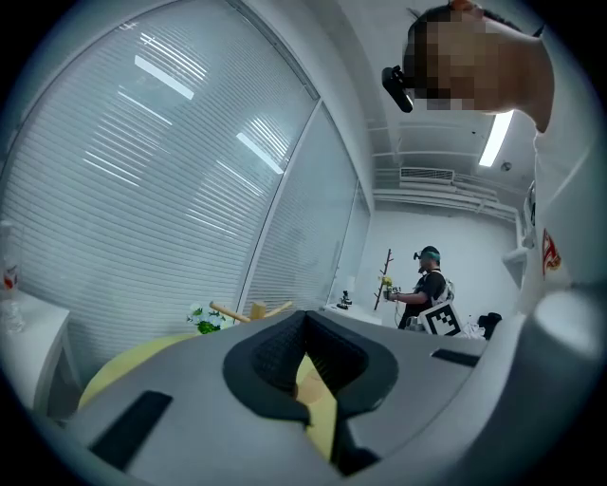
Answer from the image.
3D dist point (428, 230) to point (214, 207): 118.5 inches.
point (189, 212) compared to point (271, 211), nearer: Point (189, 212).
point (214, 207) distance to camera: 19.6 inches.
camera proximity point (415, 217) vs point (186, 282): Point (186, 282).
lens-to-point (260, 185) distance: 25.6 inches.
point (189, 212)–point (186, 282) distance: 10.3 inches.
